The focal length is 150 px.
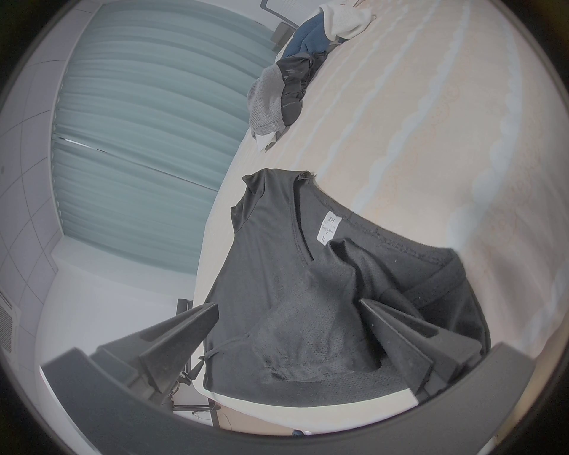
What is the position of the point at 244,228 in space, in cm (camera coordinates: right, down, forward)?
(-9.0, 0.2, 34.2)

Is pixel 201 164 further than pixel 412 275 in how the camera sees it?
Yes

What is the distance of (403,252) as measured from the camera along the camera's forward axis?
3.13 inches

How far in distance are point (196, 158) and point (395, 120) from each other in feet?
5.596

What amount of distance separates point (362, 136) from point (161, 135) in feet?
5.746

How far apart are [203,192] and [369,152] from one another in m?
1.826

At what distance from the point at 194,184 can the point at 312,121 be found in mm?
1678

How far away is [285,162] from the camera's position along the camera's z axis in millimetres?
274

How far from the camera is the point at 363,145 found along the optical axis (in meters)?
0.133

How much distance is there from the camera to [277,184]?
25.5 cm

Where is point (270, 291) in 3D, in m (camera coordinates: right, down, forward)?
(-0.017, 0.083, 0.191)

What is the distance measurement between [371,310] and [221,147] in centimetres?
168.6

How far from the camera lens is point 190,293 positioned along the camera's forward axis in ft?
6.850

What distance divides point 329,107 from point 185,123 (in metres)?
1.544

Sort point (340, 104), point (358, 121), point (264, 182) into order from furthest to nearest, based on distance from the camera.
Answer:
point (264, 182) → point (340, 104) → point (358, 121)

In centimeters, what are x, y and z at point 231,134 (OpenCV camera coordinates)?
(-51.8, -90.2, 131.3)

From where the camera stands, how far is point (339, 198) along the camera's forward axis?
0.146m

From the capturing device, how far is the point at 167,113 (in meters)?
0.976

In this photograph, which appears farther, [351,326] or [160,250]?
[160,250]

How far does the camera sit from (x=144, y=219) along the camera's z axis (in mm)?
1539

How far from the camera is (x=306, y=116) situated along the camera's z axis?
0.851 ft

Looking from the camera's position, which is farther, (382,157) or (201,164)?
(201,164)

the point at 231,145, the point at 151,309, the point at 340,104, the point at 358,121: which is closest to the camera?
the point at 358,121
